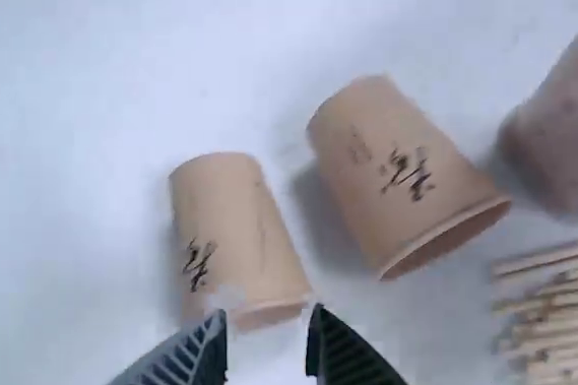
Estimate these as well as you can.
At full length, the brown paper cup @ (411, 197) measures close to 4.0 in.
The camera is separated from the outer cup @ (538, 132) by 8.4 in.
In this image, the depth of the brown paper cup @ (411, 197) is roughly 7.5 in.
